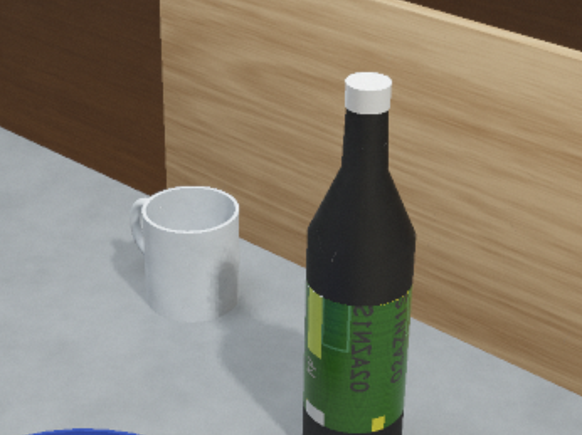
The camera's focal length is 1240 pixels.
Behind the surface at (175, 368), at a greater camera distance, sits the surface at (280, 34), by 18.2 in.
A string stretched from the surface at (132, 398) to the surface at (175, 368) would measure 2.0 in.
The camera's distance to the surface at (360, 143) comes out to 32.1 in.
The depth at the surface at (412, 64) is 54.4 in.
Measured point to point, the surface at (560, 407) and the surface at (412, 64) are 19.9 in apart.
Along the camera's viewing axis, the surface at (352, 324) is 33.8 in out.
